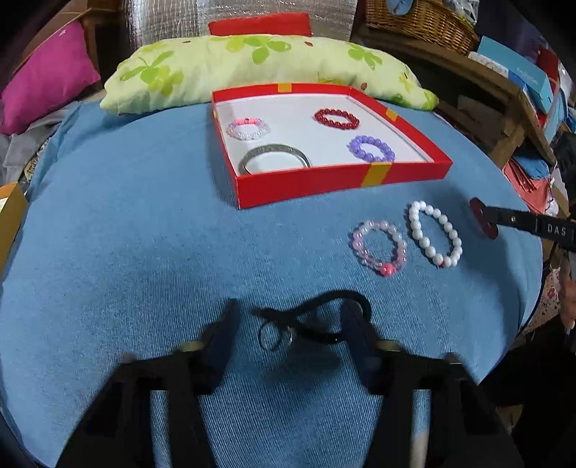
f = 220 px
Query: How far does the camera sit from the red box seen at (335, 182) (metres)? Answer in JSON.
Result: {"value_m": 0.178}
Query: Find the distance between the blue cloth seen at (144, 252) and the camera. In metres, please. Answer in JSON.
Result: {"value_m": 0.142}
Query: From the camera's point of view, which is nearer: the green leaf-print pillow seen at (252, 68) or pixel (303, 287)? Answer in JSON.
Result: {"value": "pixel (303, 287)"}
